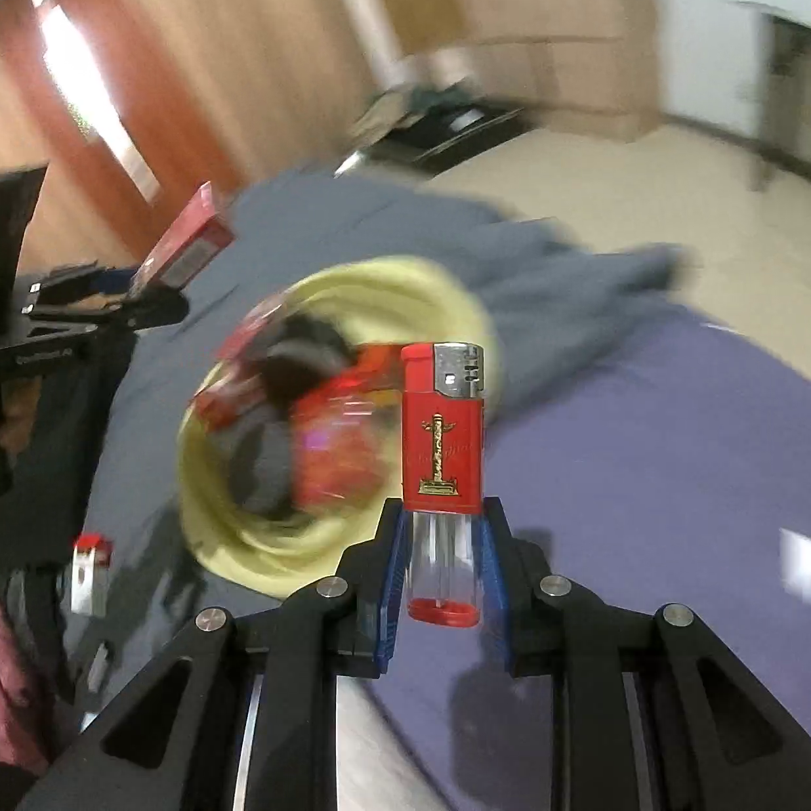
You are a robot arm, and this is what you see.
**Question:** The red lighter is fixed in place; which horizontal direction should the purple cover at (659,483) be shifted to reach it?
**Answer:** left

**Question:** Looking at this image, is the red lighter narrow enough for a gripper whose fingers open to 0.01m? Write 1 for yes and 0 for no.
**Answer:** 0

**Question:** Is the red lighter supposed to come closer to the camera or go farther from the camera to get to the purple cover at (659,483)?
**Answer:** farther

